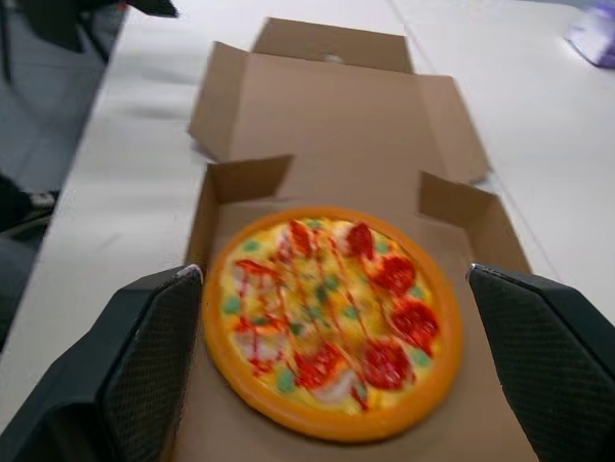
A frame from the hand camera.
Q1. how far away is the spot at pixel (276, 298) from the camera in this shot
(Unit: meters) Round it. Leave out the unit.
A1. 0.26

Q2. So which is further, the spot at pixel (115, 329) or the spot at pixel (322, 105)?
A2. spot at pixel (322, 105)

Q3. The spot at pixel (51, 294) and the spot at pixel (583, 336): which one is nearer to the camera?
A3. spot at pixel (583, 336)

Q4. Find the depth of the spot at pixel (193, 104). (Unit: meters) Round it. Leave out the unit.
A4. 0.41

Q5. Depth of the spot at pixel (373, 248) from the viewer in meters? Round it. Leave out the unit.
A5. 0.29

Q6. How far does the spot at pixel (322, 105) sit from the spot at pixel (115, 329) in meters? Round it. Leave out the unit.
A6. 0.41

Q7. dist the spot at pixel (276, 298) to the spot at pixel (193, 104) in meters? Round it. Leave out the unit.
A7. 0.25

